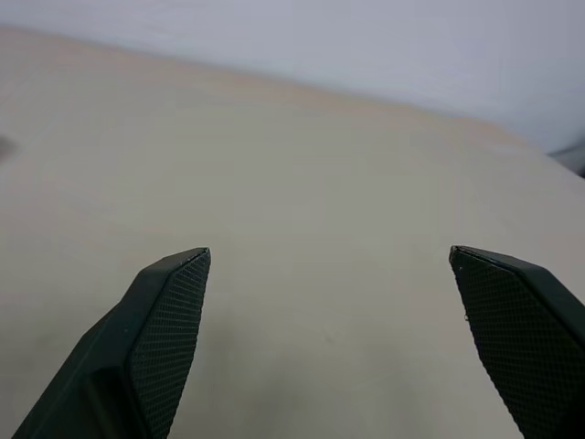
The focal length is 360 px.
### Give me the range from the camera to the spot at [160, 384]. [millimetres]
about 68 millimetres

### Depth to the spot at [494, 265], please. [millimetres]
about 82 millimetres

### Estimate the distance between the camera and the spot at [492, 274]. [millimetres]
about 83 millimetres

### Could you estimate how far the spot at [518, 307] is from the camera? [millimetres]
about 73 millimetres

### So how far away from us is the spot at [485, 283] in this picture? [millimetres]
about 86 millimetres

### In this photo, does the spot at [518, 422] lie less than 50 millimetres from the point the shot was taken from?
no

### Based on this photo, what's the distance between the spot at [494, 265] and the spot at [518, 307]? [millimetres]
about 11 millimetres

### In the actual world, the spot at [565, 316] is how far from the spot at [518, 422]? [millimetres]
about 26 millimetres

